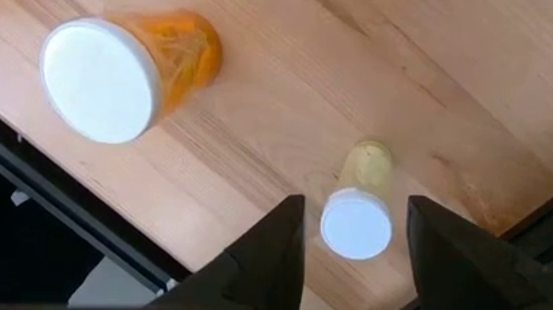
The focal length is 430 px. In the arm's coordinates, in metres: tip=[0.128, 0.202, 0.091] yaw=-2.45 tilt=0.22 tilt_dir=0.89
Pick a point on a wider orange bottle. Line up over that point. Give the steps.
Wider orange bottle: at (118, 70)
Where the gripper would land: (391, 95)
Error right in the picture ~ -0.086 m
Error up in the picture ~ 0.025 m
Picture right, in the arm's axes = (cos(yaw), sin(yaw)) = (cos(-2.45), sin(-2.45)) = (-0.770, -0.638)
Picture up, in the arm's axes = (-sin(yaw), cos(yaw)) = (0.638, -0.770)
Move = error right * picture right + error up * picture up = -0.086 * (-0.770, -0.638) + 0.025 * (0.638, -0.770) = (0.082, 0.036) m
Goal = tip + move = (0.128, 0.202) + (0.082, 0.036) = (0.210, 0.238) m
Distance to move = sqrt(0.082**2 + 0.036**2) = 0.090 m
Lined up before the move (within 0.02 m)? 0.090 >= 0.02, so no
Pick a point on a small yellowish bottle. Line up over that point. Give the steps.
Small yellowish bottle: at (357, 218)
Where the gripper would land: (391, 95)
Error right in the picture ~ -0.006 m
Error up in the picture ~ -0.026 m
Picture right, in the arm's axes = (cos(yaw), sin(yaw)) = (cos(-2.45), sin(-2.45)) = (-0.770, -0.638)
Picture up, in the arm's axes = (-sin(yaw), cos(yaw)) = (0.638, -0.770)
Move = error right * picture right + error up * picture up = -0.006 * (-0.770, -0.638) + (-0.026) * (0.638, -0.770) = (-0.012, 0.024) m
Goal = tip + move = (0.128, 0.202) + (-0.012, 0.024) = (0.116, 0.226) m
Distance to move = sqrt((-0.012)**2 + 0.024**2) = 0.027 m
Lined up before the move (within 0.02 m)? 0.027 >= 0.02, so no
